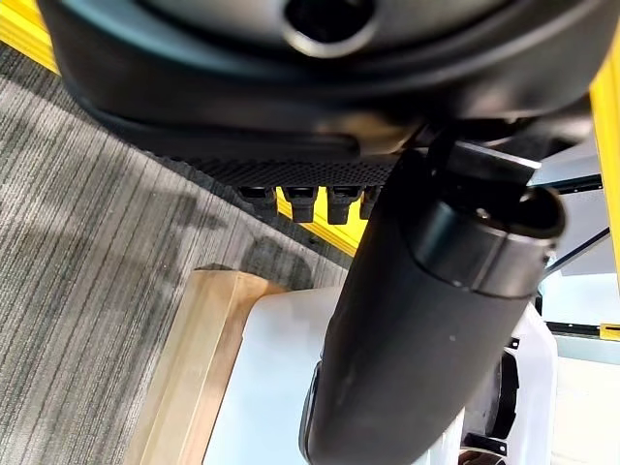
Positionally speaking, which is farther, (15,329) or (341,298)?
(15,329)

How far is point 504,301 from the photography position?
65 mm

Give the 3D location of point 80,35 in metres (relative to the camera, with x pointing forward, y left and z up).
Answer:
(0.044, 0.037, 0.032)

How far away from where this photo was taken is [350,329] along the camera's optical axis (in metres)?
0.08

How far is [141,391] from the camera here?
0.47 metres

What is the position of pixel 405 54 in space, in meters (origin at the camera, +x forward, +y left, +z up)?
(0.044, -0.012, 0.028)

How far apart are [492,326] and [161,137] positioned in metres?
0.09

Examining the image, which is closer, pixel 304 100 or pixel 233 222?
pixel 304 100

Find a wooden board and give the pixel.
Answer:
[184, 369]

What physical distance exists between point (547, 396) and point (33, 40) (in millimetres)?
781

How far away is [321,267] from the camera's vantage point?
72.8 cm

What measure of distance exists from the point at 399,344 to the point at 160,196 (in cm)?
52.9

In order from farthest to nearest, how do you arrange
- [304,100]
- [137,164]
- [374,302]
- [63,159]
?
[137,164], [63,159], [374,302], [304,100]

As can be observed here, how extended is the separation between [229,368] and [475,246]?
0.43 meters

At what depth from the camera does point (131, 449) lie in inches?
17.76

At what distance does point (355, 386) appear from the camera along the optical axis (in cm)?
8.6

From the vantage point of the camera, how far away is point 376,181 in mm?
95

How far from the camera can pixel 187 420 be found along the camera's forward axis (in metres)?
0.41
